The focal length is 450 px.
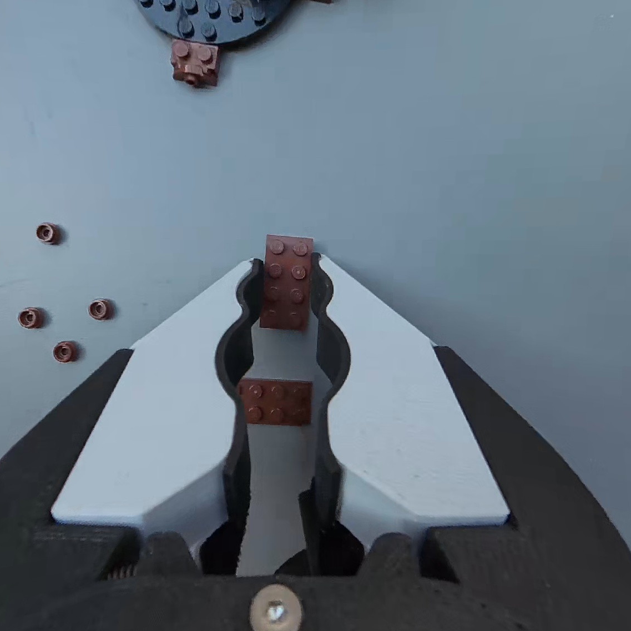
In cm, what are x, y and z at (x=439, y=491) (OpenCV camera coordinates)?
(1.8, 2.6, 6.9)

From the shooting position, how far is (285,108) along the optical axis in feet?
0.520

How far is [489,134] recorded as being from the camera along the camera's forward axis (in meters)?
0.162

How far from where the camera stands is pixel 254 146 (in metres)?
0.159

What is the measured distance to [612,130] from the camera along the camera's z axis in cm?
16.3

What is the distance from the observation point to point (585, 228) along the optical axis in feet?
0.541

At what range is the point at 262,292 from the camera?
0.140m

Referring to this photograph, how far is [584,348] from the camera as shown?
168mm

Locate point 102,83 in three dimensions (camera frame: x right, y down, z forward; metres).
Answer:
(-0.078, -0.085, 0.155)

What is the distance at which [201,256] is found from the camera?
0.161 m

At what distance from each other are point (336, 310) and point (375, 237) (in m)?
0.064

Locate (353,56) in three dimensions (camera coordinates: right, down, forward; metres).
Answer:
(0.013, -0.094, 0.158)

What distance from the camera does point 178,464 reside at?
0.232 feet
